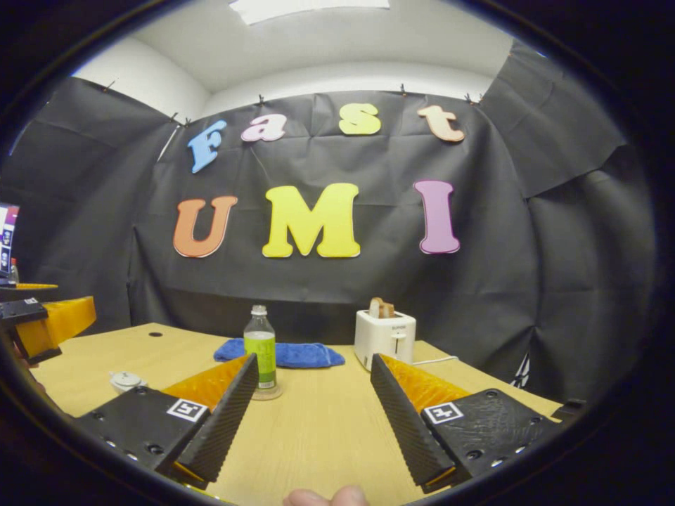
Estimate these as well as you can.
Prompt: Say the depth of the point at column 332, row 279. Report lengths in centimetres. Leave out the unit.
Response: 76.1

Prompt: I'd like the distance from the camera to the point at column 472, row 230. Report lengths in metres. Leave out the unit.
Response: 0.712

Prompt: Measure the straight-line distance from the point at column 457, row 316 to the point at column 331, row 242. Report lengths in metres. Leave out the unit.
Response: 0.544

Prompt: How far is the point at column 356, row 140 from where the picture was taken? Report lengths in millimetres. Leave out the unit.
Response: 903

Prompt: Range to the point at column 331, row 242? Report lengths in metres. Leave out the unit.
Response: 0.793

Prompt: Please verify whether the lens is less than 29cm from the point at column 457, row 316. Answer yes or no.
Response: no

